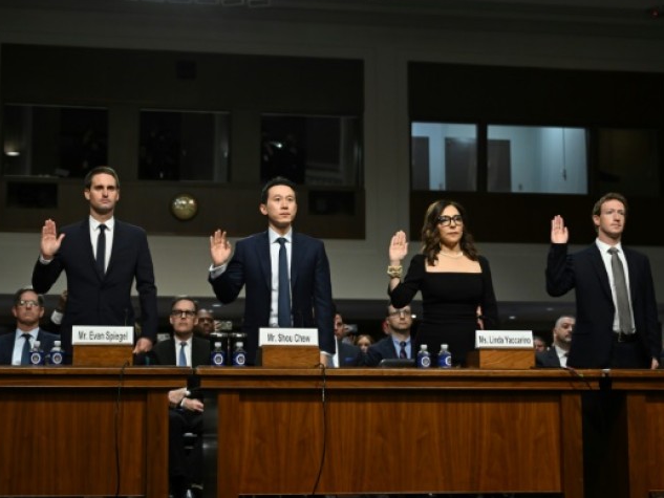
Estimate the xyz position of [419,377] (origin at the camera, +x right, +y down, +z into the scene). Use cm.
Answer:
(33, 49, 408)

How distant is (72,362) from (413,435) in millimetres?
1319

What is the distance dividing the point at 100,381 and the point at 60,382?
0.48 feet

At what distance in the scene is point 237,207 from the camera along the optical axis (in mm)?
12060

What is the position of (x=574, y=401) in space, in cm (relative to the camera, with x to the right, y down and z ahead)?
(95, 60, 423)

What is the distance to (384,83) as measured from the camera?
12367 millimetres

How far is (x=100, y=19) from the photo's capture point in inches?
468

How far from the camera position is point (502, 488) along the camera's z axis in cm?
413

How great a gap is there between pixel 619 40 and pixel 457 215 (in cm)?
912

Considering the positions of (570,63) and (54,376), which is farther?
(570,63)

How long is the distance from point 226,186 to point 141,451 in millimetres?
8318

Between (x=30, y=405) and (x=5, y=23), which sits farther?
(x=5, y=23)

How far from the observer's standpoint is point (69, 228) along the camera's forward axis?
4705mm

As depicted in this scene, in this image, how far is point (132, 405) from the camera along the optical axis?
12.8ft

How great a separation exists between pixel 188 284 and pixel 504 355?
311 inches

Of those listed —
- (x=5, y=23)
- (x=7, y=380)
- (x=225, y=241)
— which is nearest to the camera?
(x=7, y=380)

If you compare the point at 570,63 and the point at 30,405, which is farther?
the point at 570,63

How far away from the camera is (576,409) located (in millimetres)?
4222

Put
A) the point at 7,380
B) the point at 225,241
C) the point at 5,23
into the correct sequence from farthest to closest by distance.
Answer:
the point at 5,23 > the point at 225,241 > the point at 7,380

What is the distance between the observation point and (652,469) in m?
4.23

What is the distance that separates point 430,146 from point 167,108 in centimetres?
312

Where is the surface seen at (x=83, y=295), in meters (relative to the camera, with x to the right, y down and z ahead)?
(-1.08, 0.20, 4.60)

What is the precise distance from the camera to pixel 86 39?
38.8 feet
